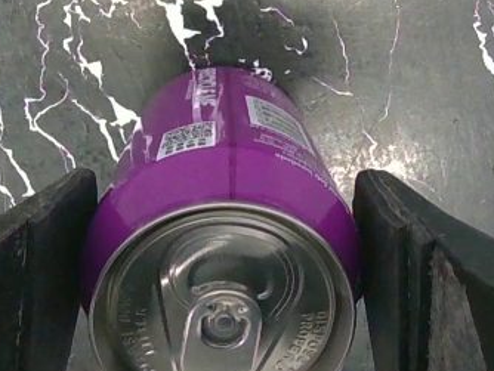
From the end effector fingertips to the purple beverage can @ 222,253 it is 3.7 centimetres.
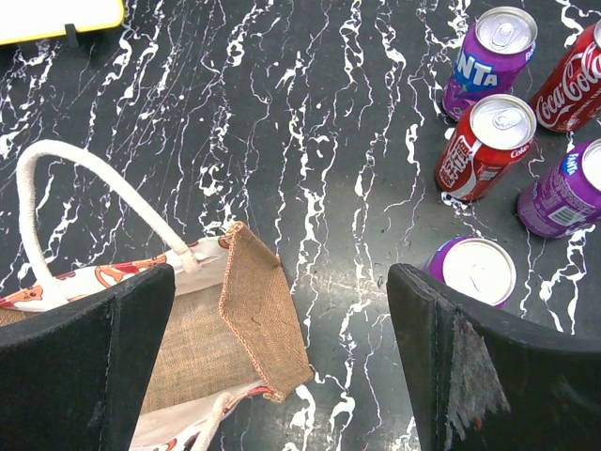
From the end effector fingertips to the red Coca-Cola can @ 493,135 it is 25.4 centimetres.
